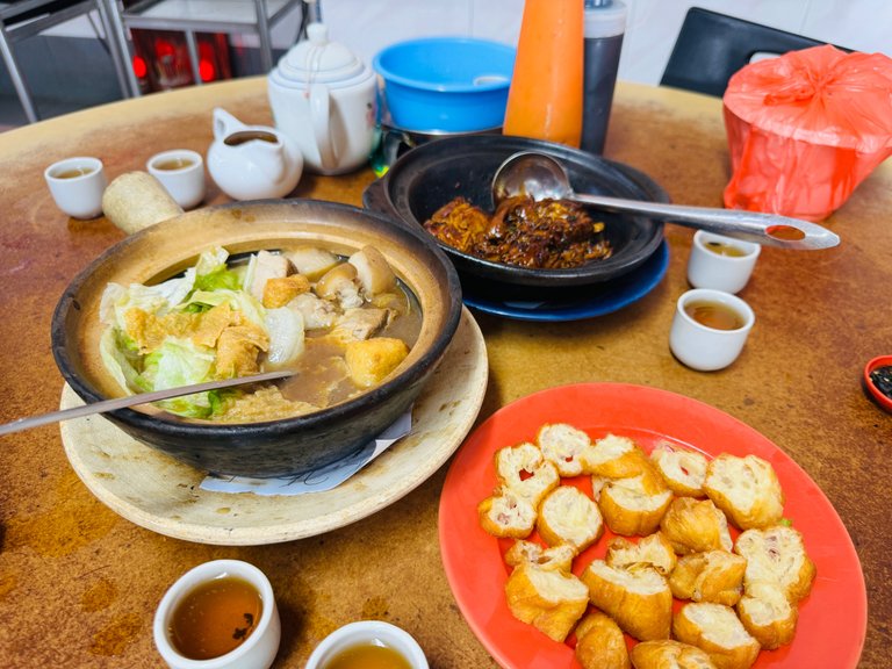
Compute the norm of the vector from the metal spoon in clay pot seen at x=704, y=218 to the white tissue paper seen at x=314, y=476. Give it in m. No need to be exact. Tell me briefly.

Around 0.34 meters.

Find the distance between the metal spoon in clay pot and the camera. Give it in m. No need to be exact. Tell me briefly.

Somewhere near 0.57 meters.

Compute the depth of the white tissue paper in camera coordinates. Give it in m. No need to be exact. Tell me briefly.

Its depth is about 0.42 meters.

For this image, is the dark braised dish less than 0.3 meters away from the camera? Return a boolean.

false

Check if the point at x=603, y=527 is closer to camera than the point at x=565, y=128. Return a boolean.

true

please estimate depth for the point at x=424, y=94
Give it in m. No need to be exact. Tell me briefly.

The point at x=424, y=94 sits about 0.73 meters away.

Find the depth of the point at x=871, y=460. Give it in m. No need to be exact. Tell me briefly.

Roughly 0.50 meters from the viewpoint.

